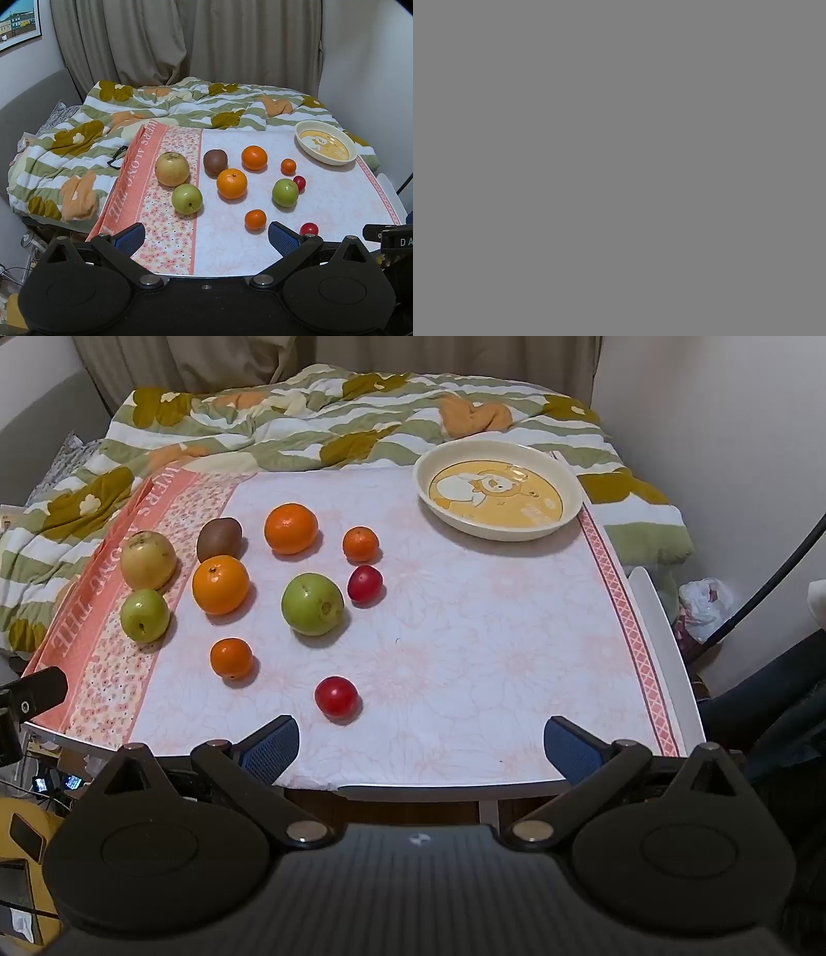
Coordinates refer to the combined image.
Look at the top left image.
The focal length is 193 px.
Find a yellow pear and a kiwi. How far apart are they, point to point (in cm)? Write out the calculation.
Yellow pear: at (172, 168), depth: about 36.6 cm
Kiwi: at (215, 160), depth: about 40.0 cm
Offset across the image: about 8.6 cm
Depth offset = 40.0 - 36.6 = 3.4 cm
Total distance = sqrt(offset across the image^2 + depth offset^2) = sqrt(8.6^2 + 3.4^2) = 9.2 cm
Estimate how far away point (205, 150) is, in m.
0.481
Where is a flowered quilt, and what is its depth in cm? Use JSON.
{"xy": [168, 109], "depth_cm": 104.6}
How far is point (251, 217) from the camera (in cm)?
30.4
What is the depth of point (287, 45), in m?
1.191
